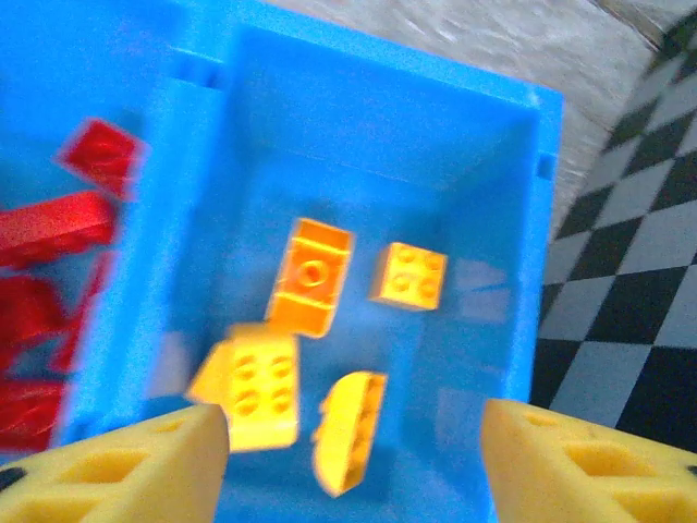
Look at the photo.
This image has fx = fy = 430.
Would the claim 'the red lego at (x=41, y=231) sits to the left of the small orange-yellow plastic brick at (x=407, y=282) from the camera's view' be accurate? yes
Pick the item nearer the photo's right edge: the orange lego at (x=310, y=278) or the red lego at (x=41, y=231)? the orange lego
